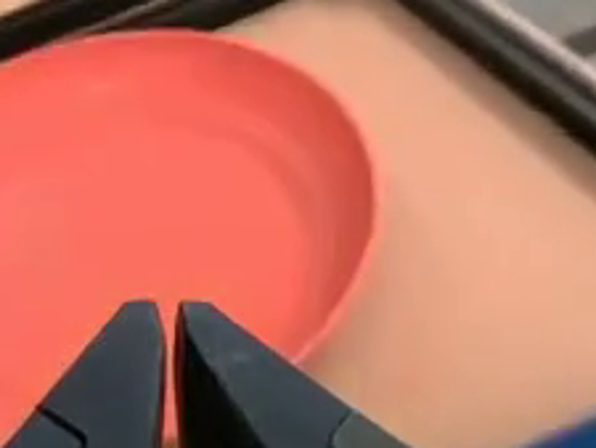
Operator: Give me the depth of point (x=448, y=269). In m, please. Answer in JSON.
Robot: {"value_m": 0.405}
Operator: What's the range from the camera to point (x=115, y=396), in m? Answer in JSON.
Robot: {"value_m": 0.076}
Operator: Could you figure out which of point (x=189, y=152) and point (x=430, y=393) is farther away? Answer in JSON.
Robot: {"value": "point (x=189, y=152)"}
Operator: What distance is point (x=133, y=181) from the camera at, in m? Answer in JSON.
Robot: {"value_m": 0.432}
